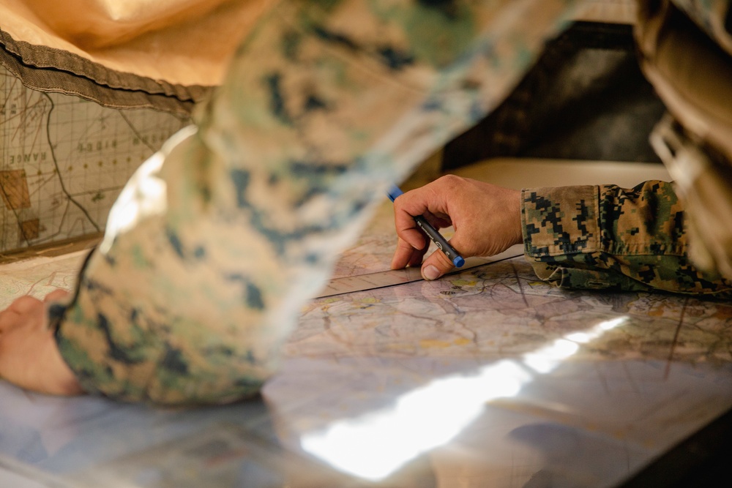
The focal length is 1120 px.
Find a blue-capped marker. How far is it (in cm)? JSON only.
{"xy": [431, 232], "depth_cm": 107.2}
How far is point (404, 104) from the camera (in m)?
0.657
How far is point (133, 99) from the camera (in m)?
1.134
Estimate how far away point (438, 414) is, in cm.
79.6
